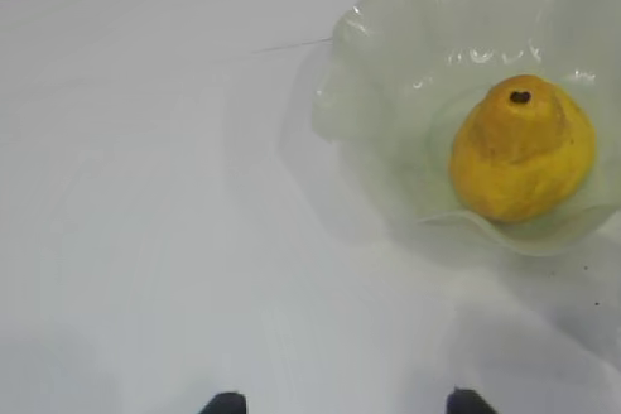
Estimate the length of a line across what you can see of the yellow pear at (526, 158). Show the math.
True size ≈ 6.8 cm
Edge pixels: (473, 110), (568, 197)
Size in the image = √((568 - 473)² + (197 - 110)²) = 129 px
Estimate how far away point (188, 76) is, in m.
0.438
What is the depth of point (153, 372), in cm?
32.9
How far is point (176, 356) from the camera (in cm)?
33.2
